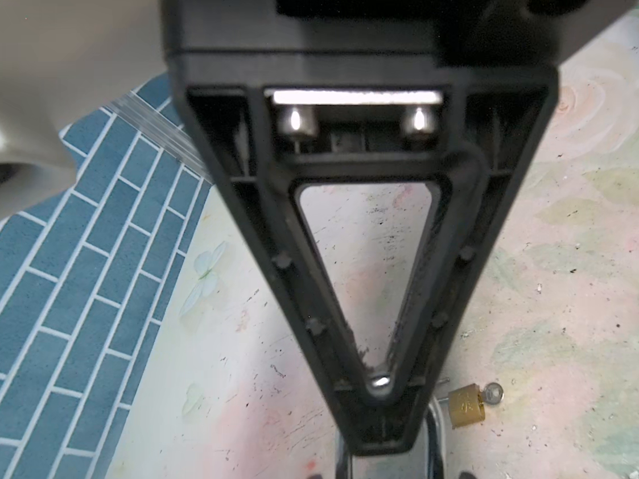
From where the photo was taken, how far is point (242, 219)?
2.91 inches

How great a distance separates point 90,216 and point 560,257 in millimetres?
648

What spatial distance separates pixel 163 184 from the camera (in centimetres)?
75.3

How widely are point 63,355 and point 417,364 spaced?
24.08 inches

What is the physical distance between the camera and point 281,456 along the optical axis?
32.7 cm

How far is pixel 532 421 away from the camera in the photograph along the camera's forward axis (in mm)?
198

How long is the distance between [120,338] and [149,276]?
0.102 m

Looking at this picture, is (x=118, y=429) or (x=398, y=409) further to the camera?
(x=118, y=429)

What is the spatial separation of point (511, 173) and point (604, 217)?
0.220 meters

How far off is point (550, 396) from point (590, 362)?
2.9 centimetres

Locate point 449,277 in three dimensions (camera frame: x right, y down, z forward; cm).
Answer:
(2.8, 0.8, 7.6)

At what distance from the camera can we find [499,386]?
8.60 inches

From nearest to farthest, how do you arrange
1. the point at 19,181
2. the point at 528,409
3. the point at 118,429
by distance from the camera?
the point at 19,181 → the point at 528,409 → the point at 118,429

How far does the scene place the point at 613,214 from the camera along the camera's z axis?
8.68 inches

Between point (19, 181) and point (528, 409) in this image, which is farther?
point (528, 409)

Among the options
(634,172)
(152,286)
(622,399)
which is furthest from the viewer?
(152,286)

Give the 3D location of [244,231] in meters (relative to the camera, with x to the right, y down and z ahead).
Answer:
(-0.013, -0.001, 0.075)

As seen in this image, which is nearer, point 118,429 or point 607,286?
point 607,286

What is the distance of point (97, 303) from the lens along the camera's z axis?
2.022 ft

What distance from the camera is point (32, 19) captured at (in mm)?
82

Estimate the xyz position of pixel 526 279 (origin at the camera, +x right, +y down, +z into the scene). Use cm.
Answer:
(14.4, 2.6, 24.3)

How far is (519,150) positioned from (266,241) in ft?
0.162

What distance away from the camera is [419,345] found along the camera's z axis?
0.260 feet
